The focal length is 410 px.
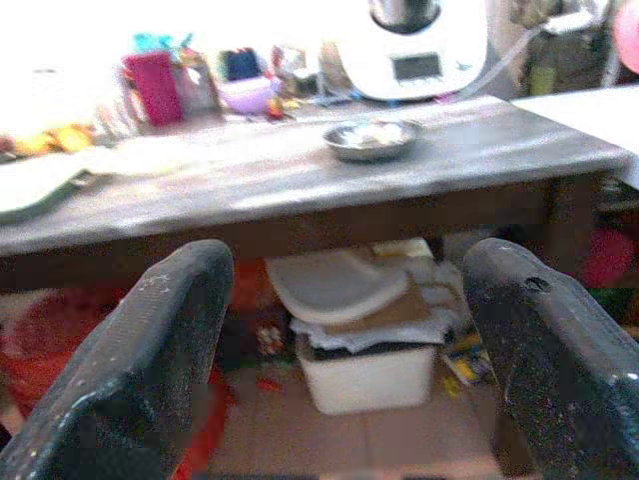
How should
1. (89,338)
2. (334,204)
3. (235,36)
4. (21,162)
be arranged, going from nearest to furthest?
(89,338)
(334,204)
(21,162)
(235,36)

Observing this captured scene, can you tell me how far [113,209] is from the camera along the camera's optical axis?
0.50 meters

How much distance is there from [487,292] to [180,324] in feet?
0.21

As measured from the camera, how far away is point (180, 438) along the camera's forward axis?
7.1 centimetres

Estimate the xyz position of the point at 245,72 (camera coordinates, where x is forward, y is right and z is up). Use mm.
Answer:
(981, -188, 408)

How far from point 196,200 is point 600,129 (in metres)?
0.53

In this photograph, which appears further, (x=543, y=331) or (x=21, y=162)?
(x=21, y=162)

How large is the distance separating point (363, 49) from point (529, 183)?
0.49 m

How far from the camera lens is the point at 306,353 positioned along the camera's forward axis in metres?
0.91

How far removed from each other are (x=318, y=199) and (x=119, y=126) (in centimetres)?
54.0

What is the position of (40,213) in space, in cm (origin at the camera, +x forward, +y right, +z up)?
(50.6, -35.3, 3.5)

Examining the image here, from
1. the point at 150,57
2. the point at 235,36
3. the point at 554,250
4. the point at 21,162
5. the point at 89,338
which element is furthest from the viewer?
the point at 235,36

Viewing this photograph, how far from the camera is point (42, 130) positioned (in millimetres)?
741

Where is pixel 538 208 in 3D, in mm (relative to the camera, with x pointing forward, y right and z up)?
(485, 259, 40)

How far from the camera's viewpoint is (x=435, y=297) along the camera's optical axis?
3.130 ft

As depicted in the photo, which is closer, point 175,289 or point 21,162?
point 175,289

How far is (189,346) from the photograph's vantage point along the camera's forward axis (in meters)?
0.07

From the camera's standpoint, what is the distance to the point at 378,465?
891 millimetres

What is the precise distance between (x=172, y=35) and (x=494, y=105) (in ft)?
2.45

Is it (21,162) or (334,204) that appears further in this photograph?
(21,162)

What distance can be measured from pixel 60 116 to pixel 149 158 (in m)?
0.25

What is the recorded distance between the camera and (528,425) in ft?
0.24

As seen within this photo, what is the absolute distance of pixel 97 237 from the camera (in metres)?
0.46
